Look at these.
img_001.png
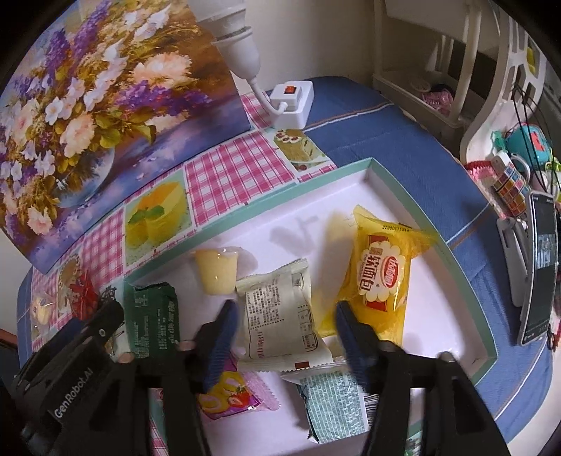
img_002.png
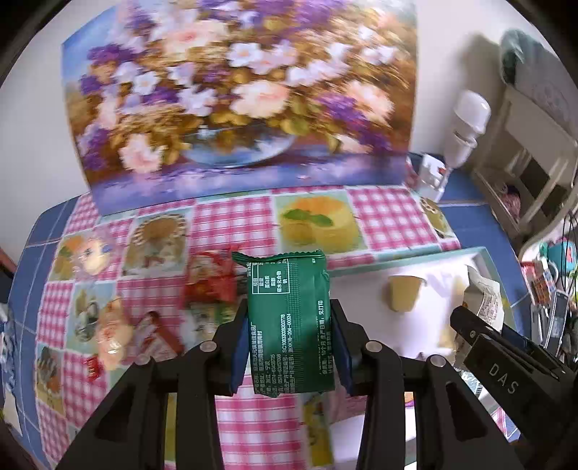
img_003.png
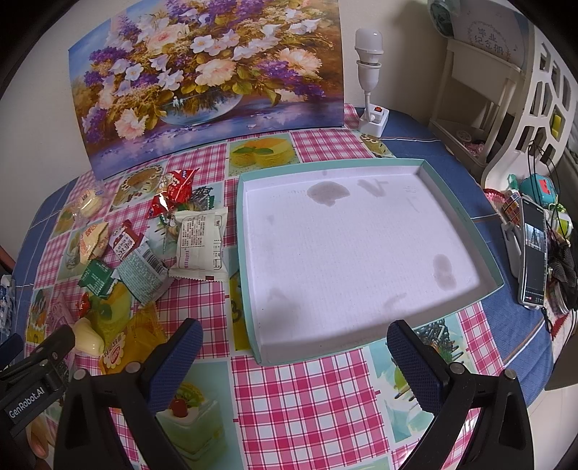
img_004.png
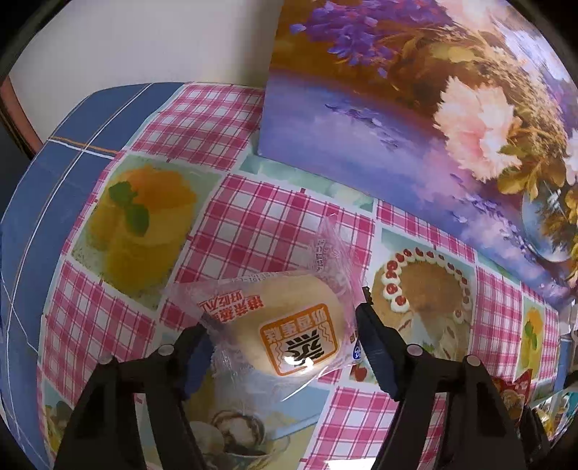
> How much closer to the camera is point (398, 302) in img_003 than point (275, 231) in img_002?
0.097 m
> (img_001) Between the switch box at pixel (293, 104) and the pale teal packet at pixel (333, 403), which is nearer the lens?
The pale teal packet
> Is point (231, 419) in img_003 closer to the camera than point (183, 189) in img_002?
Yep
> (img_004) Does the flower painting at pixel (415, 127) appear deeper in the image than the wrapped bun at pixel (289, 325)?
Yep
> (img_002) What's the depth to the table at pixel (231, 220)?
0.314 m
